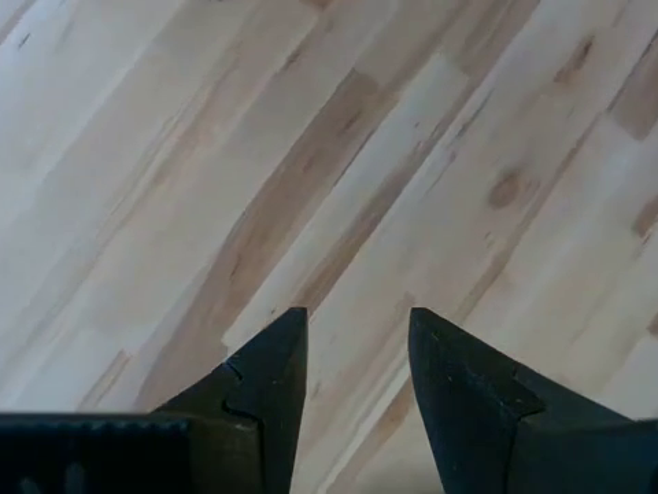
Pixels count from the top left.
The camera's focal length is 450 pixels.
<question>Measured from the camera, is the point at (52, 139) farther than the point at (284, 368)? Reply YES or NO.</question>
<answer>YES</answer>
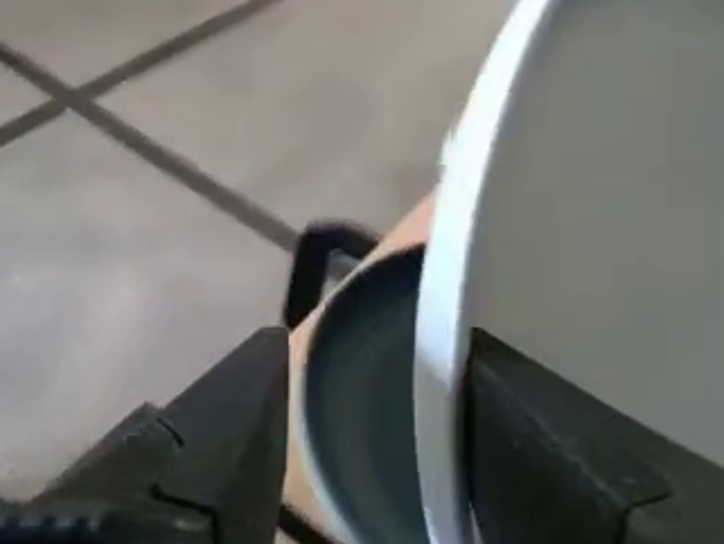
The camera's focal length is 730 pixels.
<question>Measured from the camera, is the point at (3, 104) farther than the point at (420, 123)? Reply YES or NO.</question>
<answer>NO</answer>
